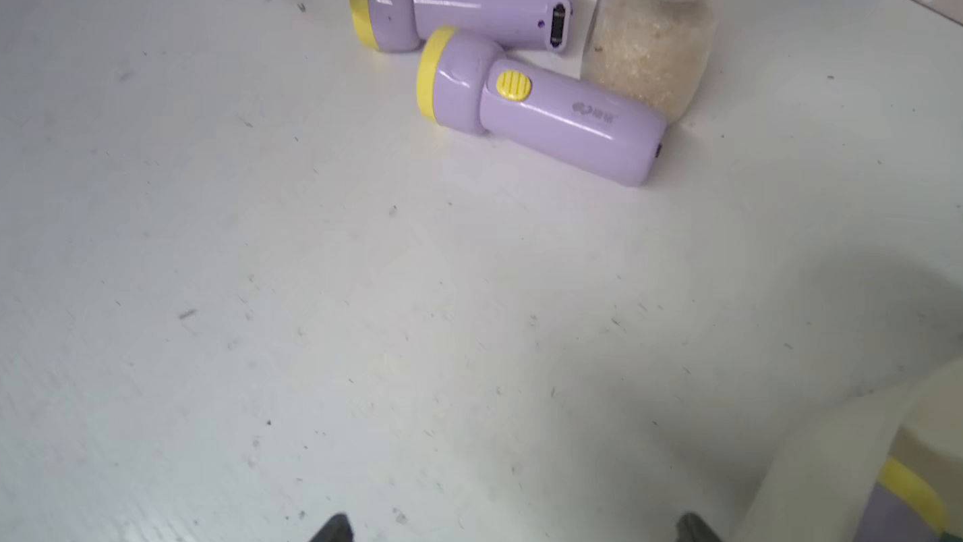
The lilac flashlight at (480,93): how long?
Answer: 119 millimetres
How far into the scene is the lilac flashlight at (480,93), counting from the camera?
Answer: 219 millimetres
